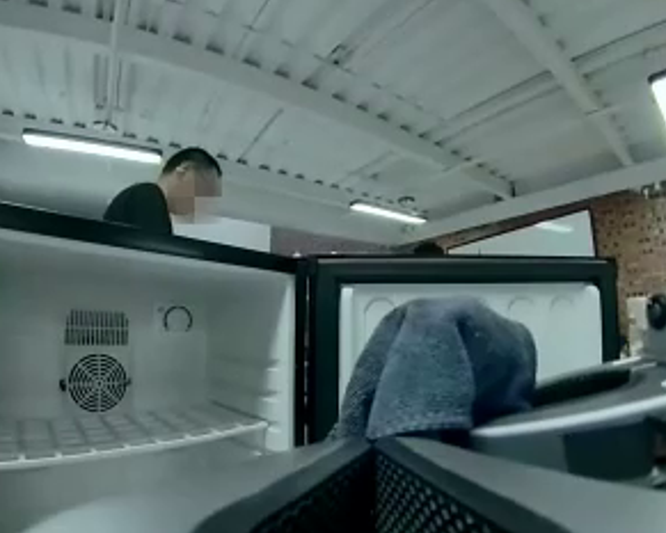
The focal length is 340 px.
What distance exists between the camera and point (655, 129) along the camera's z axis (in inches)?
91.50

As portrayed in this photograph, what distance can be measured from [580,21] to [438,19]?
2.991ft

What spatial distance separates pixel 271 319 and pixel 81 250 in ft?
0.80

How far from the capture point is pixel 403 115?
9.345 ft

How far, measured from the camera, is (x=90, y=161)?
3.25 m

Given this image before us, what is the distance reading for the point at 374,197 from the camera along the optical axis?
14.135ft

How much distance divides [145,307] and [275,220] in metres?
3.69

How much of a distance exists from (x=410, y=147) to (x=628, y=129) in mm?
2127

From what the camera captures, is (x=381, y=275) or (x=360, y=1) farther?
(x=360, y=1)

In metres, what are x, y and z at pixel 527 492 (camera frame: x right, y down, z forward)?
(0.039, 0.048, 0.057)

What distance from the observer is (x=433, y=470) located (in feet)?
0.25

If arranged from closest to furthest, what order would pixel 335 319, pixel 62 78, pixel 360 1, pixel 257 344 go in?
1. pixel 335 319
2. pixel 257 344
3. pixel 360 1
4. pixel 62 78

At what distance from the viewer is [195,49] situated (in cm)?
209.5

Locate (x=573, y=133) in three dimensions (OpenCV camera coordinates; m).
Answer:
(2.230, -1.257, 2.664)

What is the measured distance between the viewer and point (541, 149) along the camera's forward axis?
3.04 metres

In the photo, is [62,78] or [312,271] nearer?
[312,271]

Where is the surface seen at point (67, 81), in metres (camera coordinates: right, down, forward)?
(-2.229, -1.512, 2.311)

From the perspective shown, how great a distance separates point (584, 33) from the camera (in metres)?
1.62

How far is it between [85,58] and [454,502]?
3221mm

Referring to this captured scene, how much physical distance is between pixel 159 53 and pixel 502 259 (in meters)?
2.51

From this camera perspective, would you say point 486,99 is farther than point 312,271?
Yes

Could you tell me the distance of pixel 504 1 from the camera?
1.44 m

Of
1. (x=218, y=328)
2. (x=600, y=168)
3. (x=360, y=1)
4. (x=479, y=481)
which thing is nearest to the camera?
(x=479, y=481)
